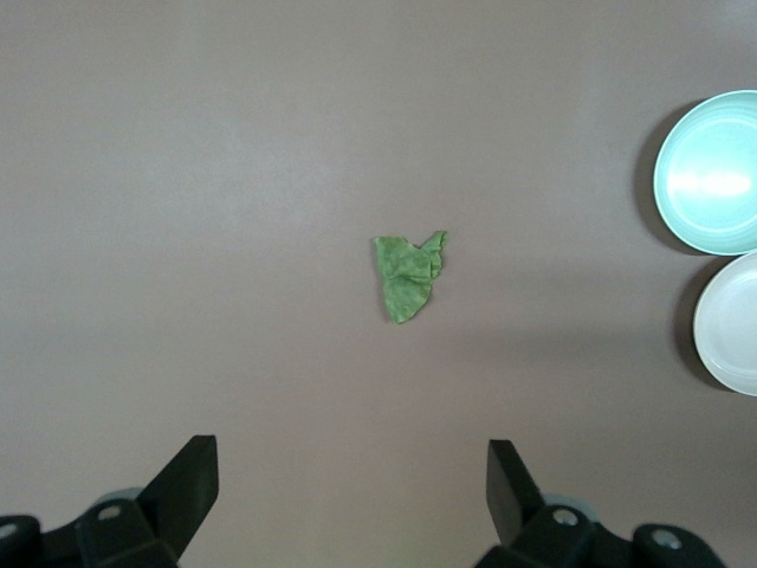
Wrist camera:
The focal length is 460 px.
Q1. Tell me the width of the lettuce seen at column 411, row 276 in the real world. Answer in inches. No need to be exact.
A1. 3 inches

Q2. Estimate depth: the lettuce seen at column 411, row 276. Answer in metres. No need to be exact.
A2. 0.61 metres

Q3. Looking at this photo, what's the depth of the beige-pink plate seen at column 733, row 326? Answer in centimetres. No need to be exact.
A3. 60 centimetres

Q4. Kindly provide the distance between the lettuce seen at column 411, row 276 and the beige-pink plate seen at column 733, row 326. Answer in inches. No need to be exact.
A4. 17 inches

